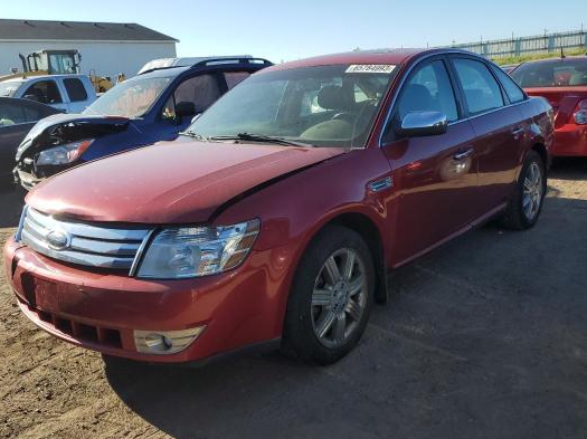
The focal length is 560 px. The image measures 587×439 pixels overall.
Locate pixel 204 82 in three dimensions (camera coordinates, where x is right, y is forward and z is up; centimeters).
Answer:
(-113, 708, 174)

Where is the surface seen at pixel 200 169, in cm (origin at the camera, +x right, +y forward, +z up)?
(-50, 302, 27)

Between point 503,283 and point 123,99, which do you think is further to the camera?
point 123,99

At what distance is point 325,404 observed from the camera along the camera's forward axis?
2783mm

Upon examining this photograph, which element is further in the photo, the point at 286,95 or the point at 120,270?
the point at 286,95

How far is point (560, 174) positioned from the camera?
26.2ft

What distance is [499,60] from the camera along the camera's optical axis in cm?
4070

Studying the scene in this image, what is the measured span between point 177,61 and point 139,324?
33.3 feet

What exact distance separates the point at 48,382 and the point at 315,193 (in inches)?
70.5

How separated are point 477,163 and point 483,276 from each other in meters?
0.87

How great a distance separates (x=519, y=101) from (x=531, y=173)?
2.32ft

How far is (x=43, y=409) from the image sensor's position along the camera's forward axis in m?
2.84

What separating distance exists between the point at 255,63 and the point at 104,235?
5.65m

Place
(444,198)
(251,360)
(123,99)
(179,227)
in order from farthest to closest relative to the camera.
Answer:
(123,99)
(444,198)
(251,360)
(179,227)

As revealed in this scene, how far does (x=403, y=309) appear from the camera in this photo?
3.82 m

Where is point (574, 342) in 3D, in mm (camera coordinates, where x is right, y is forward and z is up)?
(1635, 3293, -716)

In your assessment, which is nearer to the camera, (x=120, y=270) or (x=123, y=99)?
(x=120, y=270)

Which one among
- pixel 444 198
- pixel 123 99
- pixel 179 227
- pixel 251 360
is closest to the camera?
pixel 179 227

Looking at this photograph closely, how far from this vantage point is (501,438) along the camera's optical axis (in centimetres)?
250

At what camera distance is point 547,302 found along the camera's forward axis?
3845mm

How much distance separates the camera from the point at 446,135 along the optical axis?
3.97m

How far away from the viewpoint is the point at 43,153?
19.0 feet

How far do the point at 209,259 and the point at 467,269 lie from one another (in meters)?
2.69
